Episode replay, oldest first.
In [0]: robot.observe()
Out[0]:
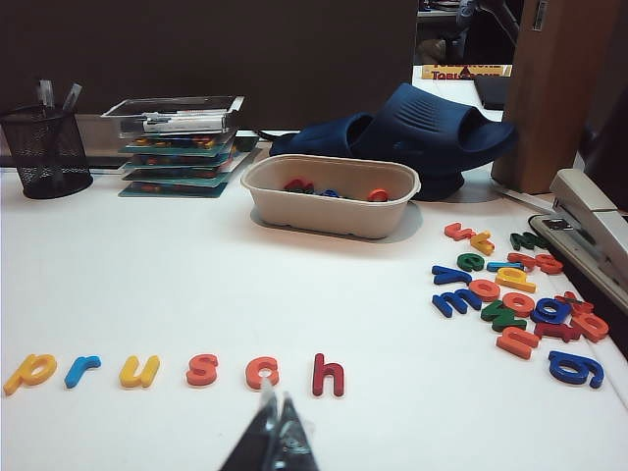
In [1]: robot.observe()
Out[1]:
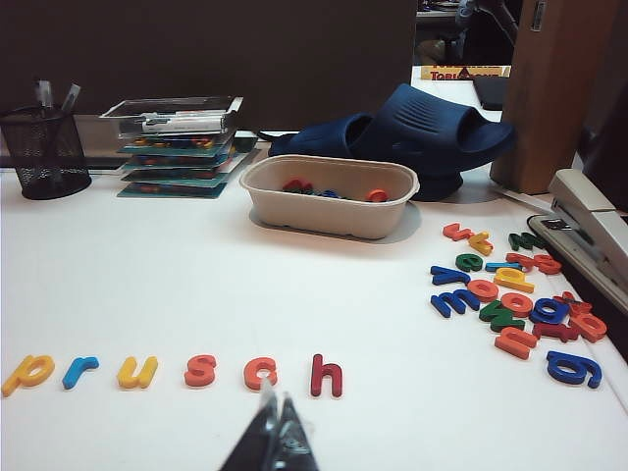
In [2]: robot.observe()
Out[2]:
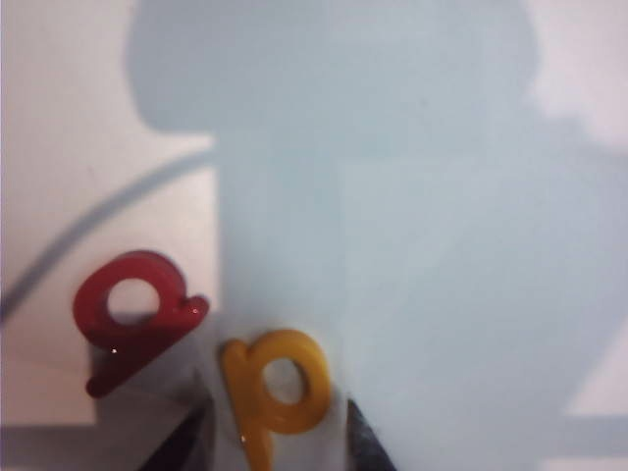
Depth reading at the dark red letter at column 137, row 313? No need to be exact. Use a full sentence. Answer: In camera coordinates, the dark red letter at column 137, row 313 has a depth of 0.10 metres.
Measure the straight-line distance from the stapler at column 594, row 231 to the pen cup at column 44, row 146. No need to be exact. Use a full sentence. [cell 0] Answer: From the stapler at column 594, row 231 to the pen cup at column 44, row 146 it is 0.60 metres.
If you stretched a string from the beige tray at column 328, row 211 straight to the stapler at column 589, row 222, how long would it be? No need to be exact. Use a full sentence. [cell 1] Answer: The vector from the beige tray at column 328, row 211 to the stapler at column 589, row 222 has a length of 0.23 metres.
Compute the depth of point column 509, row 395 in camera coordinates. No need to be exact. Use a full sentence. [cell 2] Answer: Point column 509, row 395 lies at roughly 0.11 metres from the camera.
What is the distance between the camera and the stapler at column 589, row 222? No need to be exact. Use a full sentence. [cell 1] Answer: The camera is separated from the stapler at column 589, row 222 by 0.39 metres.
